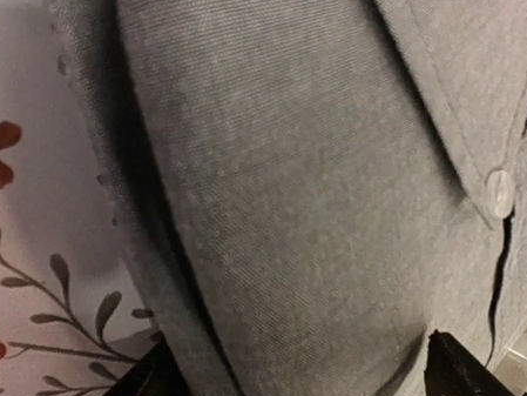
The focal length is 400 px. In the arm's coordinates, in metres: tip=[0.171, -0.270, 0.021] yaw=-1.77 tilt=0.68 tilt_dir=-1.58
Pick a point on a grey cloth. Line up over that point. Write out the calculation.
Grey cloth: at (326, 76)
Where the gripper would land: (307, 353)
Error right in the image: about -0.007 m (measured in the arm's xy plane; from this camera angle, the point appears right of the landing spot)
Error up in the image: about 0.071 m
Image right, in the arm's axes = (cos(yaw), sin(yaw)) = (cos(-1.77), sin(-1.77)) = (-0.198, -0.980)
Image up, in the arm's axes = (-sin(yaw), cos(yaw)) = (0.980, -0.198)
Move = error right * image right + error up * image up = -0.007 * (-0.198, -0.980) + 0.071 * (0.980, -0.198) = (0.071, -0.007) m
New position = tip + move = (0.171, -0.270) + (0.071, -0.007) = (0.242, -0.277) m
Length of the move = sqrt(0.071^2 + (-0.007)^2) = 0.071 m
Lined up before moving (within 0.02 m)? 0.071 >= 0.02, so no
